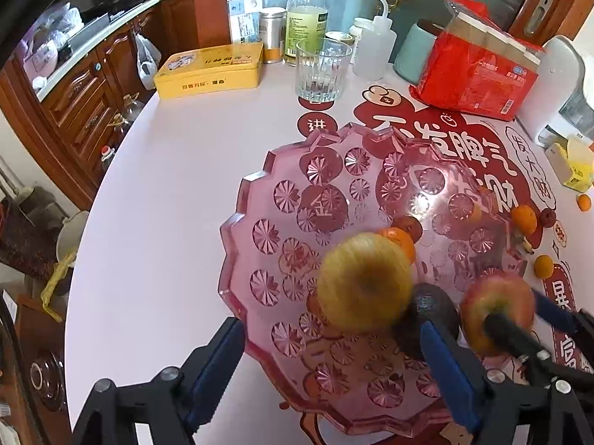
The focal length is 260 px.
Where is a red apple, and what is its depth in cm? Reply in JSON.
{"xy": [504, 292], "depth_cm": 15.6}
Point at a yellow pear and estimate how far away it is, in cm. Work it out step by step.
Position in the image: (366, 281)
Edges: (364, 232), (364, 333)
Apparent size = 333 − 232 = 101 px
Physical size ≈ 7.4 cm
Distance from the camera = focal length × physical size / apparent size = 260 × 7.4 / 101 = 19.0 cm
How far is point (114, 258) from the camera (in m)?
0.222
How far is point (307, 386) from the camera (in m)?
0.156
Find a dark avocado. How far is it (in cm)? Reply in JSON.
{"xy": [429, 309], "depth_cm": 18.7}
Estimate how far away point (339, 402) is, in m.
0.155
